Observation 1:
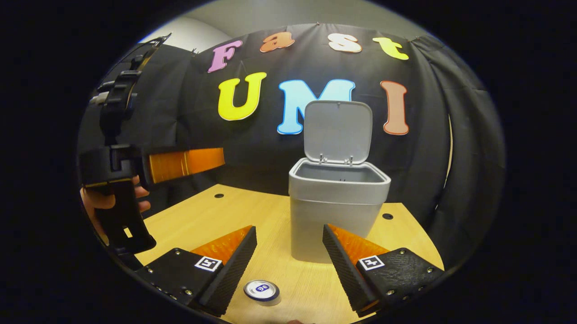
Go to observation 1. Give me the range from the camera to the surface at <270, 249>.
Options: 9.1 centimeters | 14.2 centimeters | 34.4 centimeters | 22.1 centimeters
34.4 centimeters
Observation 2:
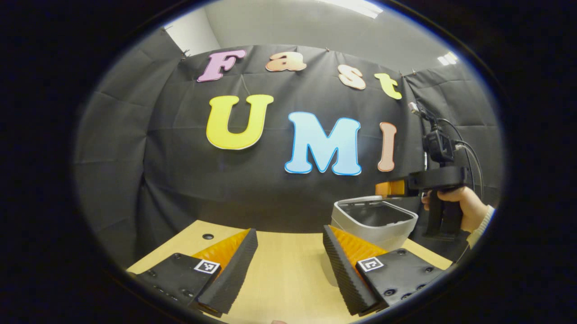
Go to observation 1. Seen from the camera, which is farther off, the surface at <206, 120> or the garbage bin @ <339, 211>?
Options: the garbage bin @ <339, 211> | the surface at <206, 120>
the surface at <206, 120>
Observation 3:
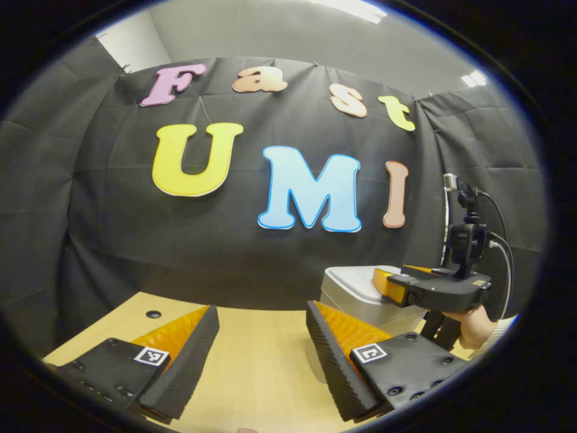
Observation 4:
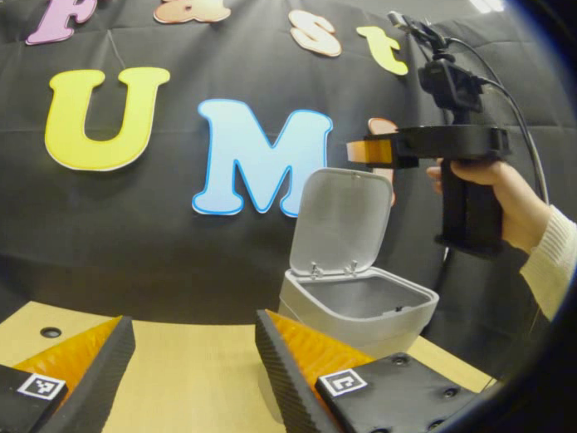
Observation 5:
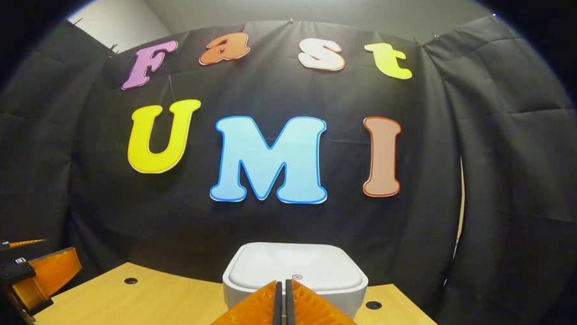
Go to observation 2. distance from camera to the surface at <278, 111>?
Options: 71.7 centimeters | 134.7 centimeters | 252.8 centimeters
71.7 centimeters
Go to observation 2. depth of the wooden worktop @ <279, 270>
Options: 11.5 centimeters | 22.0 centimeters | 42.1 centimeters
42.1 centimeters
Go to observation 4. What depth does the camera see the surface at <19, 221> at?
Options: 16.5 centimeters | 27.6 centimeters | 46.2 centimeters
46.2 centimeters
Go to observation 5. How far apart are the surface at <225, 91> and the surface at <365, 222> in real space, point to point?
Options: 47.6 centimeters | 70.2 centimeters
70.2 centimeters
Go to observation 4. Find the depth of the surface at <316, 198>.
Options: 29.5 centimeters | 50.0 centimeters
50.0 centimeters
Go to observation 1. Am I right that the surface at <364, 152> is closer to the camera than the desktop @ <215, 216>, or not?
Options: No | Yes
Yes
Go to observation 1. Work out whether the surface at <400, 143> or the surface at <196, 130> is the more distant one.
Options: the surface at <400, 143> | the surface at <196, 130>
the surface at <196, 130>
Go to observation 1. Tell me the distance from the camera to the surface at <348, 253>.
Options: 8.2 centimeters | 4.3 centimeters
8.2 centimeters
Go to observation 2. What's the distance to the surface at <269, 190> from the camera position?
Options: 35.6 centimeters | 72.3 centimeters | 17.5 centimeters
72.3 centimeters
